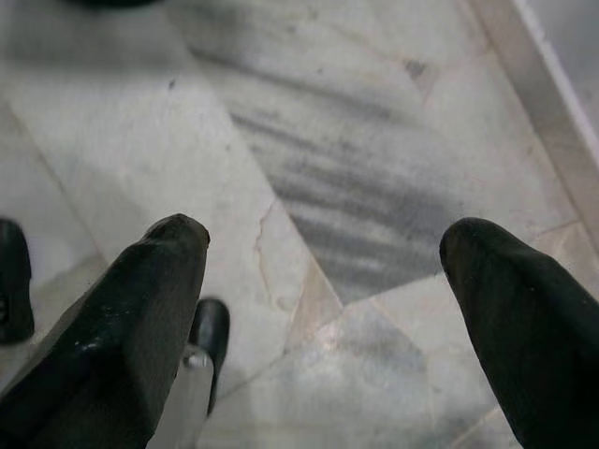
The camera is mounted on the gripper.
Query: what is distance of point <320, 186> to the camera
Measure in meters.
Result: 0.640 meters
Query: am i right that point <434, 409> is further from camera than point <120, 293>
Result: Yes
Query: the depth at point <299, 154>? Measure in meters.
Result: 0.638 meters
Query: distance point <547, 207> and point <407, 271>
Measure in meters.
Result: 0.304 meters
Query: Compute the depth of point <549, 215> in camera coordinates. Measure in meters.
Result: 0.698 meters
